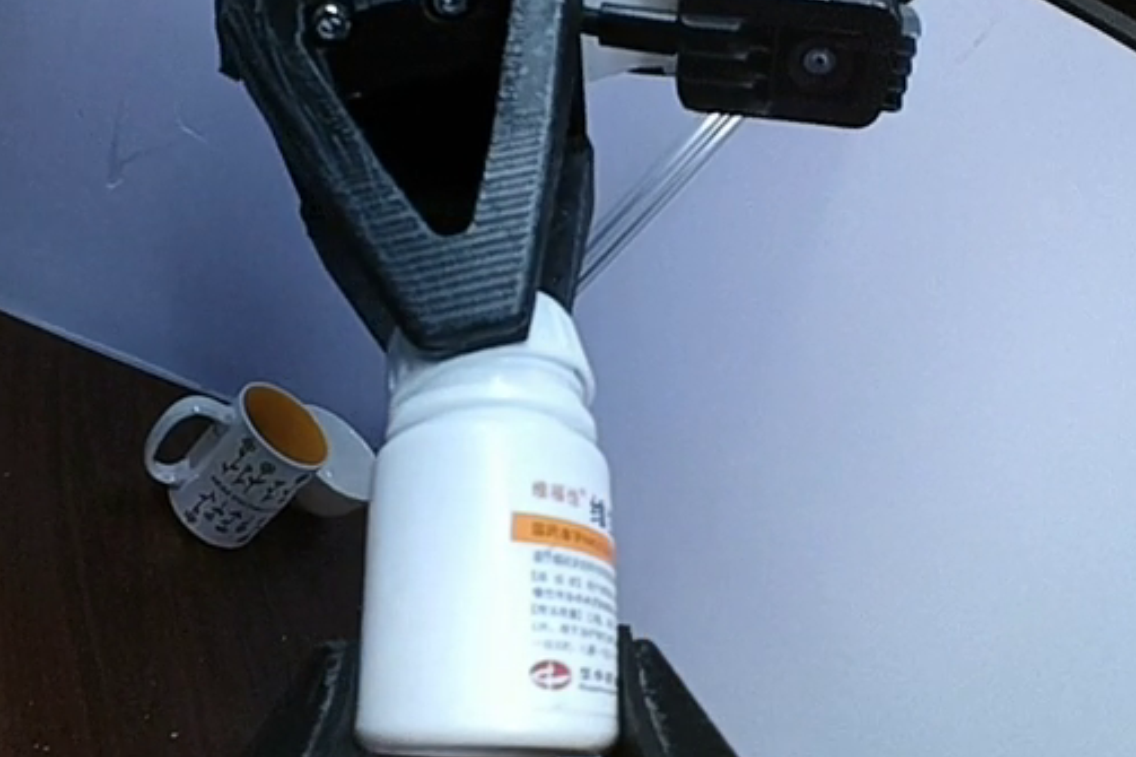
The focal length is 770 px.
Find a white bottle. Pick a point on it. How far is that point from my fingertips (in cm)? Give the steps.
Where the fingertips would meet: pixel (487, 676), depth ≈ 9.2 cm
White bottle: pixel (491, 611), depth ≈ 7.7 cm
Ahead = object depth − fingertip depth = 7.7 − 9.2 = -1.5 cm
Right of the fingertips ≈ 0.0 cm
Down from the fingertips ≈ -1.8 cm
Distance = √(ahead² + right² + down²) = √((-1.5)² + 0.0² + (-1.8)²) = 2.3 cm
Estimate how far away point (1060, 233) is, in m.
0.587
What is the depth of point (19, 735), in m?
0.321
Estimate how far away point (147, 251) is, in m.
0.689
